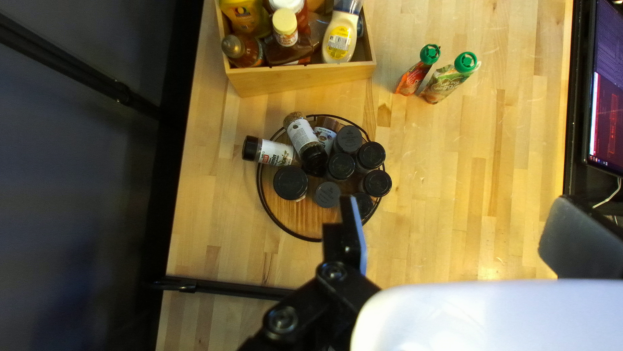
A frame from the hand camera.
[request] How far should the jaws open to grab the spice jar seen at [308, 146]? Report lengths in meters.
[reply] 0.042m.
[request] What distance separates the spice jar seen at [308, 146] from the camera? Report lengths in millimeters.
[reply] 571mm.
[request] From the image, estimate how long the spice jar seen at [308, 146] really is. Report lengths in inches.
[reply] 5.2in.
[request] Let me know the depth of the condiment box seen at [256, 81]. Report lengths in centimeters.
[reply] 62.3cm.
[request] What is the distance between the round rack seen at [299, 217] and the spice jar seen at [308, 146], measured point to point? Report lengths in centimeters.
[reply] 15.9cm.
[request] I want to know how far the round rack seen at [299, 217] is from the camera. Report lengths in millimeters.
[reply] 663mm.
